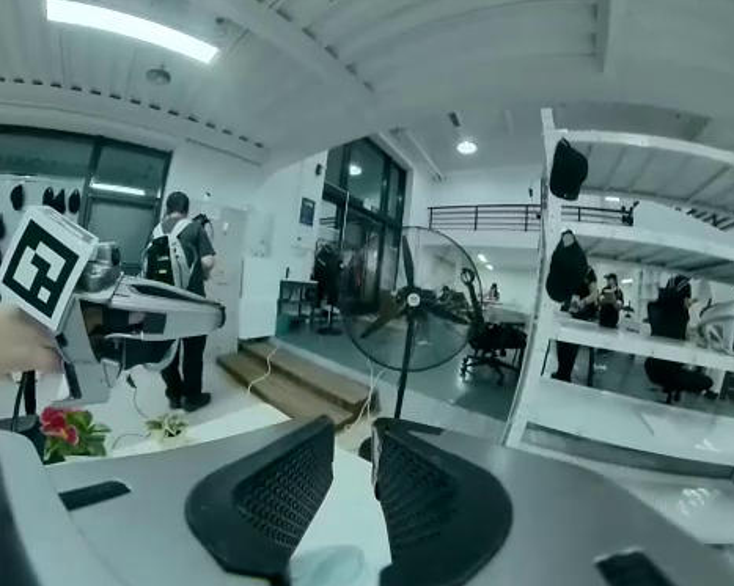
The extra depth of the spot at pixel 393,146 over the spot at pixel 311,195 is 162 centimetres.
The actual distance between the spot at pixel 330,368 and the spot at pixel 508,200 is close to 652 centimetres.
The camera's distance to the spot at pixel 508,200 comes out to 590 centimetres.
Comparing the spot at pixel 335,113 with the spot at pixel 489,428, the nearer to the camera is the spot at pixel 489,428.
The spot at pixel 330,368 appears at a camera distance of 229 centimetres.
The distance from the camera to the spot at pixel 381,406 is 190 centimetres.
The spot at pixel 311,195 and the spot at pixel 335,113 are 173 centimetres apart.
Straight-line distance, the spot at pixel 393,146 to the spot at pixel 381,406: 578 centimetres.
